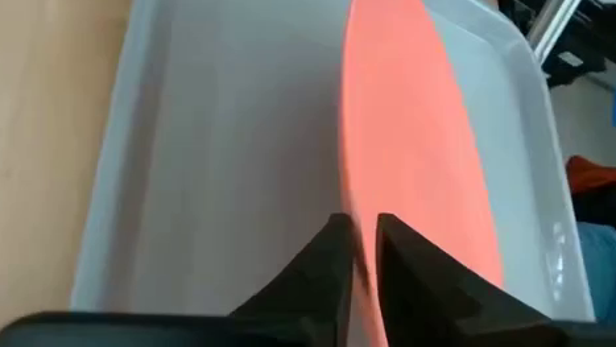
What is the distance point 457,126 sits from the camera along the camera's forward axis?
0.230m

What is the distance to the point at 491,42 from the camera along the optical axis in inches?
14.12

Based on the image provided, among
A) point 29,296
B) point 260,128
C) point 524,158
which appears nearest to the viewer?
point 29,296

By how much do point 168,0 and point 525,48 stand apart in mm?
311

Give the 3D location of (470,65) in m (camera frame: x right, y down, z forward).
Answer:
(0.129, -0.086, 0.332)

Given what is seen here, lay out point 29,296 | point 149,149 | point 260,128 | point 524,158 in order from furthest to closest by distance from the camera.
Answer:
point 524,158 > point 260,128 > point 149,149 > point 29,296

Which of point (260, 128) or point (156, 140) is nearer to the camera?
point (156, 140)

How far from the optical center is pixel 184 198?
0.179 m

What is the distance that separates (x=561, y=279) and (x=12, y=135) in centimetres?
36.1

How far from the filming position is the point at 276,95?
21.8 centimetres

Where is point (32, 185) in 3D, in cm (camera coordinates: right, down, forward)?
(-9.9, 0.4, 15.6)

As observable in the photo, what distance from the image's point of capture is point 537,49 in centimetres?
39.7

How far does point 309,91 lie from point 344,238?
0.504ft

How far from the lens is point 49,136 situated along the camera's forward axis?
163 mm

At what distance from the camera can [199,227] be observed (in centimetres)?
18.0

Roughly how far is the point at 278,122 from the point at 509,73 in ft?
0.837

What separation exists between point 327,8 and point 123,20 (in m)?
0.119

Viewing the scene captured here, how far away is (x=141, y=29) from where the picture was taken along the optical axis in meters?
0.182

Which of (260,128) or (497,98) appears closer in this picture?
(260,128)

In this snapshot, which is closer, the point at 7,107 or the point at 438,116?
the point at 7,107

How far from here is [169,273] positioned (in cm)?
16.9

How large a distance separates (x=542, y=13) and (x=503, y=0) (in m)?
0.042

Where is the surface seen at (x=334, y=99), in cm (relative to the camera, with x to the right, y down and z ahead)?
(1.5, -4.2, 24.1)
